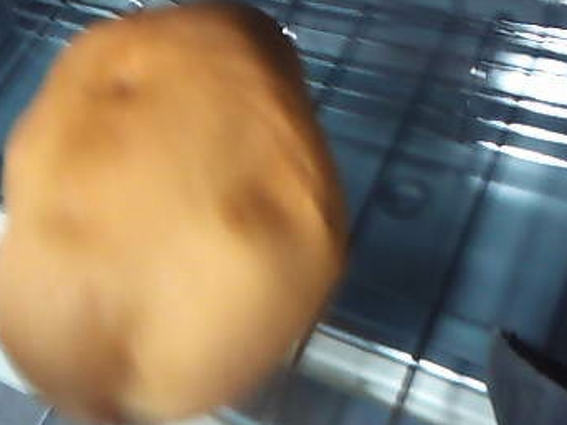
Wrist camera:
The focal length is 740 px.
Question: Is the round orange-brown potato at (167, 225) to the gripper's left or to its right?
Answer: Left

